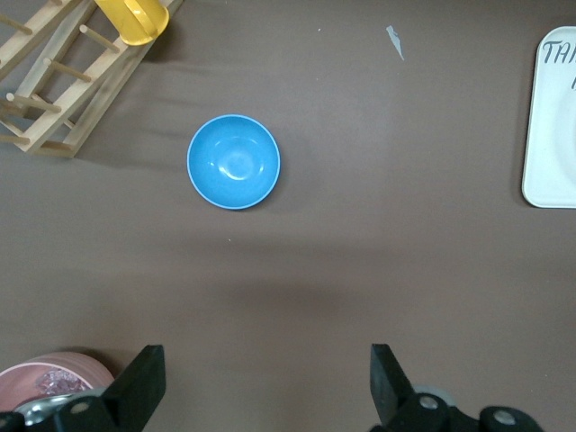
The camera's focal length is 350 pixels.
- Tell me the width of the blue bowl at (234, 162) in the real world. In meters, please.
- 0.136 meters
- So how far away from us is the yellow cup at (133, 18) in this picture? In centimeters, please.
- 43.9 centimeters or so.
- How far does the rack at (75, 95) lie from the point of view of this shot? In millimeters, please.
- About 476 millimeters.
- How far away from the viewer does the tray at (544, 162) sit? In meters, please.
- The camera is 0.537 meters from the tray at (544, 162).
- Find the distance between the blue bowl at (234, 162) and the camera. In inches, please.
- 21.2 inches, roughly.
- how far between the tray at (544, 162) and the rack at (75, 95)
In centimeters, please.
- It comes to 70.0 centimeters.
